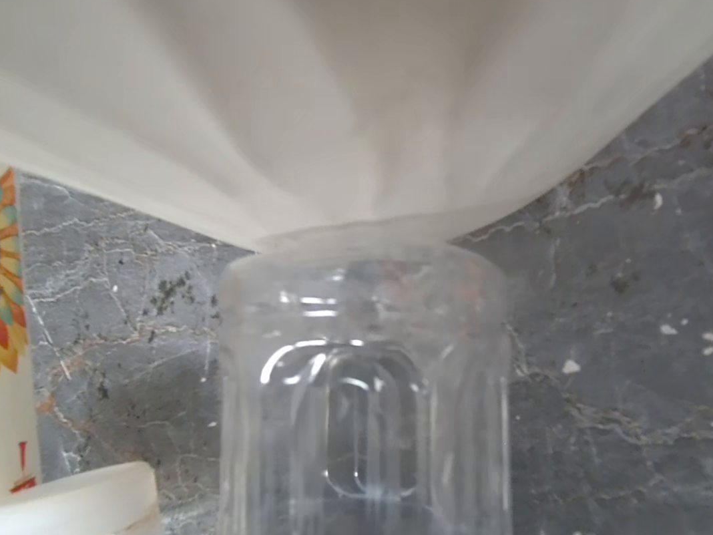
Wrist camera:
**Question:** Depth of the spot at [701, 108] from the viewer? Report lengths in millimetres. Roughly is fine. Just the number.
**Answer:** 129

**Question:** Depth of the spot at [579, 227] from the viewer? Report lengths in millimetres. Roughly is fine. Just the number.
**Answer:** 129

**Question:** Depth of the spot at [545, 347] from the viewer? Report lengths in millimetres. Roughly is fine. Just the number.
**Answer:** 125

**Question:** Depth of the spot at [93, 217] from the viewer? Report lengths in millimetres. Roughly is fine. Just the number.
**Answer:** 152

